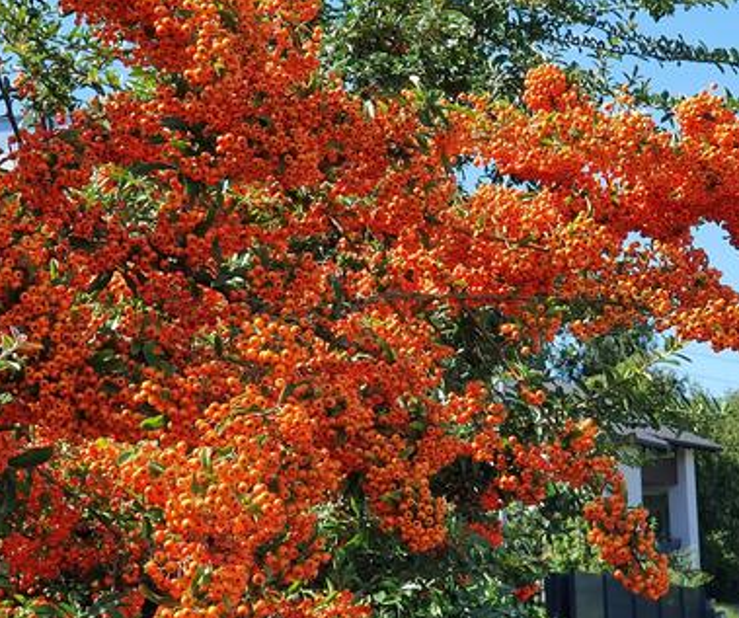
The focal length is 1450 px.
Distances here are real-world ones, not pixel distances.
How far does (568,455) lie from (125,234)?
8.31 feet

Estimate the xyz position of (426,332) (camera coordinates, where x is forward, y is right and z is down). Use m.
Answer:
(4.81, 0.19, 0.08)

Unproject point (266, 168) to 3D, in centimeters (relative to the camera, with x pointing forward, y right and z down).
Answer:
(420, -30, -40)

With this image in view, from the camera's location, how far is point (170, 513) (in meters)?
3.22

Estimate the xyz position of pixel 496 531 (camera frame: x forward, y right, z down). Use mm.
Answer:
(6030, 527, 925)

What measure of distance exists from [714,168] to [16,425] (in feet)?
10.3

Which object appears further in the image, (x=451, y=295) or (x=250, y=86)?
(x=451, y=295)

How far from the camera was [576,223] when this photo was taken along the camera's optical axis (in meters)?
5.47

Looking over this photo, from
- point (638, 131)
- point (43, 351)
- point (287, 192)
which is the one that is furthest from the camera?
point (638, 131)

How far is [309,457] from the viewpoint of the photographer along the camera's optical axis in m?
3.63

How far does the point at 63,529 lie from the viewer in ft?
13.2

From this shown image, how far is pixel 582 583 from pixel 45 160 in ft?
92.9

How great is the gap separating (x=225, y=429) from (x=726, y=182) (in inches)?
114

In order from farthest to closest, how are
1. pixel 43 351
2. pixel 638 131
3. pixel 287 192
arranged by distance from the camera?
pixel 638 131, pixel 287 192, pixel 43 351

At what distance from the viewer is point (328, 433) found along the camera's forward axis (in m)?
4.25

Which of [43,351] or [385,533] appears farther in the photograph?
[385,533]

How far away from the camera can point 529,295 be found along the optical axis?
17.8ft

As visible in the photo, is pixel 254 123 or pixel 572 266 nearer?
pixel 254 123

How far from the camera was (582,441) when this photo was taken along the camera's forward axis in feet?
19.5

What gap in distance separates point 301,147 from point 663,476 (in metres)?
46.5

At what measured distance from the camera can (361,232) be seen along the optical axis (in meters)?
5.33

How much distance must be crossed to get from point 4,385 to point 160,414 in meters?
0.41

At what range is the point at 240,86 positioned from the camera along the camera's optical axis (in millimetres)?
4110
